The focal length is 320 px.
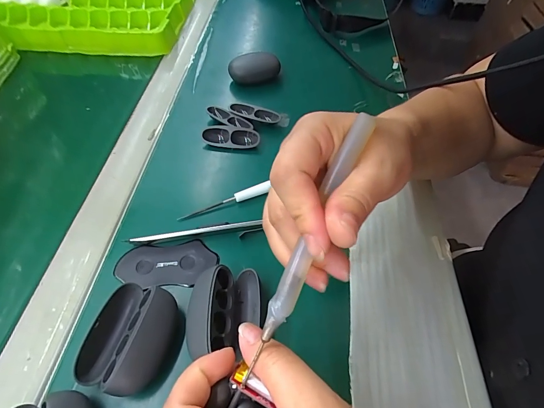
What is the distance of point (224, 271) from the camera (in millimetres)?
242

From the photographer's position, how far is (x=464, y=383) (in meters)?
0.220

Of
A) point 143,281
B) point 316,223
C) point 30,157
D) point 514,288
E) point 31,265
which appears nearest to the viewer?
point 316,223

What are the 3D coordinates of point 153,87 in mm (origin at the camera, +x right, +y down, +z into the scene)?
(-154, -151, 411)

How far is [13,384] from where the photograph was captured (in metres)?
0.212

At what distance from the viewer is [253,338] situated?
166mm

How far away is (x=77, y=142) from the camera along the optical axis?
1.579ft

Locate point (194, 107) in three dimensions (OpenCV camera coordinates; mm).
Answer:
(-96, -120, 395)

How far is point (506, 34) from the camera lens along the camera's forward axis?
57.90 inches

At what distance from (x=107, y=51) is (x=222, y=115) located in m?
0.218

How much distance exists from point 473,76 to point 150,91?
1.161 feet

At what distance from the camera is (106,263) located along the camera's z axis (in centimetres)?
26.6

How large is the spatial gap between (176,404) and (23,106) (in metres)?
0.487

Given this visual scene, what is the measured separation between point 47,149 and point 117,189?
219 mm

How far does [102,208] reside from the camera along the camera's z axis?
0.297m

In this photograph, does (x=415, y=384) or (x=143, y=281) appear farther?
(x=143, y=281)

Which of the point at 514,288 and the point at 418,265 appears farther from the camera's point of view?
the point at 418,265

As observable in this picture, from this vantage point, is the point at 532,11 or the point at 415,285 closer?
the point at 415,285

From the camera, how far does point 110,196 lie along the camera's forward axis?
0.306 m

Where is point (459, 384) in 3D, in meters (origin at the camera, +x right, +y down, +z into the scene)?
(0.130, 0.125, 0.219)

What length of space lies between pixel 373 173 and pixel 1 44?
50.6 centimetres

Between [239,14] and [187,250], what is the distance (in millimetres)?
432

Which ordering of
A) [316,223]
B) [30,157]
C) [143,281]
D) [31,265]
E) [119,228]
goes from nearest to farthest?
[316,223] < [143,281] < [119,228] < [31,265] < [30,157]
